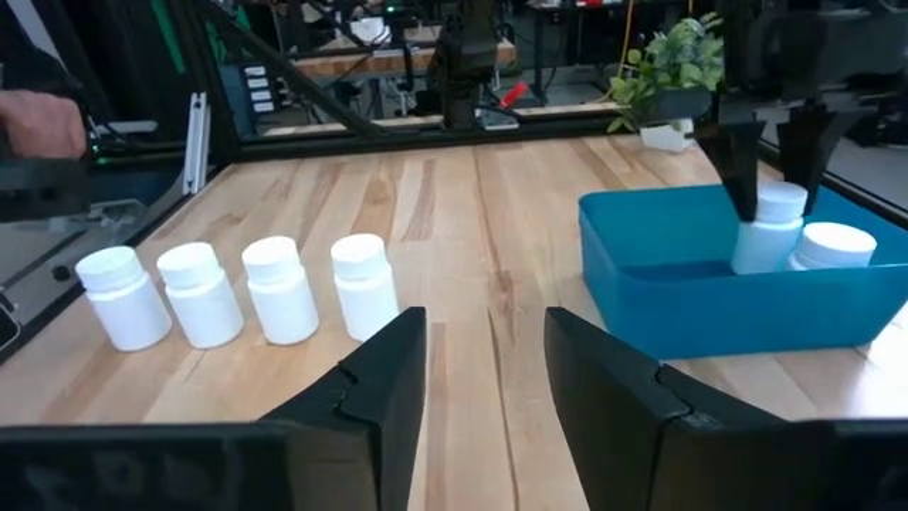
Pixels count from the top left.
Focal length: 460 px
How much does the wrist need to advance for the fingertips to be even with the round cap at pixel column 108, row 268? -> 19.5 cm
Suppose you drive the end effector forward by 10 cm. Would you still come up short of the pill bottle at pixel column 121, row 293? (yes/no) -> Yes
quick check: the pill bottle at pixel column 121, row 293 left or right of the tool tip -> Left
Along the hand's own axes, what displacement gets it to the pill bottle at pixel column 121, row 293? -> Left by 24.5 cm, down by 8.6 cm, forward by 19.7 cm
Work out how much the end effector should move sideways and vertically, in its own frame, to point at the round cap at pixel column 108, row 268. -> Left by 24.8 cm, down by 6.7 cm
